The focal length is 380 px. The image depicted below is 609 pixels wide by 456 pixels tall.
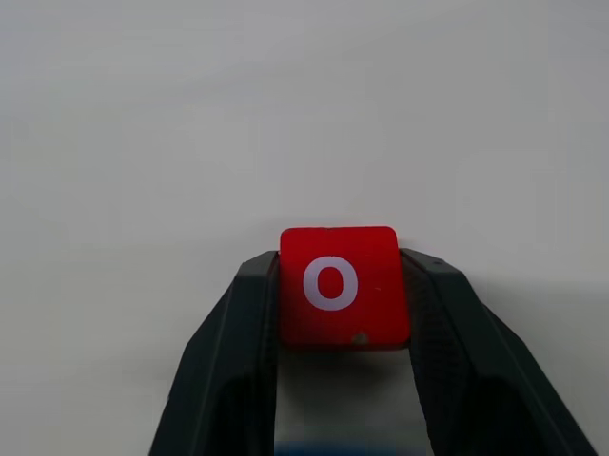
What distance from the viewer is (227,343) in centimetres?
6.3

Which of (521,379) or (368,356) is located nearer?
(521,379)

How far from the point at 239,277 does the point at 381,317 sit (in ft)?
0.111

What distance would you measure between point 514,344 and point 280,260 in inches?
2.03

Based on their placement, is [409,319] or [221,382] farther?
[409,319]

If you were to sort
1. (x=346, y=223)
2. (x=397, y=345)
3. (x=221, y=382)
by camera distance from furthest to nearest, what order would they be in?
(x=346, y=223) > (x=397, y=345) > (x=221, y=382)

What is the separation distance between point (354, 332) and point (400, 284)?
0.052 feet

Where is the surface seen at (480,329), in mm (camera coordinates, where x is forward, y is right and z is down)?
(64, 31, 17)

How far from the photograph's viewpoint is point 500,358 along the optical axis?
0.199 feet

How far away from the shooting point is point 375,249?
92 mm

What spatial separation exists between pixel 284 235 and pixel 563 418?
0.210ft

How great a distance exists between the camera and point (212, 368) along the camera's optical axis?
6.0 centimetres

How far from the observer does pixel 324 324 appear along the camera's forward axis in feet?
0.277

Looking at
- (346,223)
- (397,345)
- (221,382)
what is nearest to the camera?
(221,382)

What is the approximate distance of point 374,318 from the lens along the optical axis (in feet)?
0.278

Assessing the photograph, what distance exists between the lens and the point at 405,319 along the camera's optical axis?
85 millimetres

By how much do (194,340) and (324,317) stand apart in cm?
3.1

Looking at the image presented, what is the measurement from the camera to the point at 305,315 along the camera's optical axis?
86 millimetres

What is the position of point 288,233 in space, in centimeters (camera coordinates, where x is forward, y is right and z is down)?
(9.5, -0.3, 0.1)

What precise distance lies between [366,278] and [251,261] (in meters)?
0.027

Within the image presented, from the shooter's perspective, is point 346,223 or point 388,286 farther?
point 346,223

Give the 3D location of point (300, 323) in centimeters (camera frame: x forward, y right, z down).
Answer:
(8.5, 0.0, 2.2)

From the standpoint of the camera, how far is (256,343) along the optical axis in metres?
0.063
